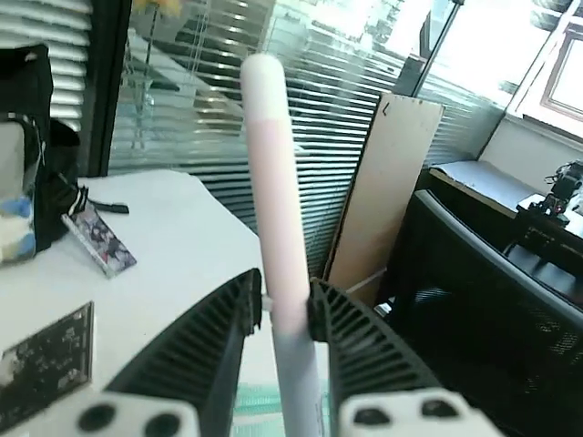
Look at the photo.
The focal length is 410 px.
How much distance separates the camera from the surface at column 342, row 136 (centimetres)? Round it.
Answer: Around 134 cm.
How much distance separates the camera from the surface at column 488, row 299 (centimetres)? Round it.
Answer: Around 56 cm.
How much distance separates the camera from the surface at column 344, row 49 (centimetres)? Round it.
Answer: Around 113 cm.
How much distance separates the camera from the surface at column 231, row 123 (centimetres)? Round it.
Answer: Around 98 cm.
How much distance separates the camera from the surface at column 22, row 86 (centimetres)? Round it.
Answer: Around 46 cm.
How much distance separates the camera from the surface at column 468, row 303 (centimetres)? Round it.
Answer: Around 60 cm.
